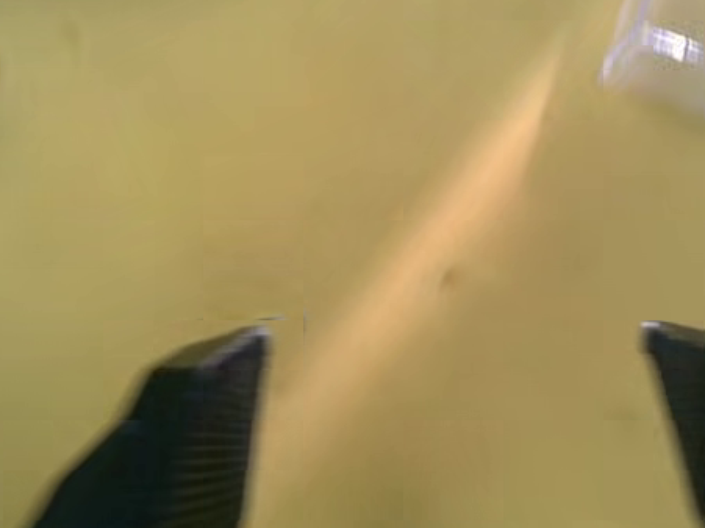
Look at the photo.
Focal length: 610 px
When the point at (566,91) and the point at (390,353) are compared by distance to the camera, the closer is the point at (390,353).
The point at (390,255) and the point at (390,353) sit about 3 centimeters from each other.
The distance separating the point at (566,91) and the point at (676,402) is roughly 12 centimeters.
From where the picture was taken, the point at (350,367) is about 15 centimeters away.
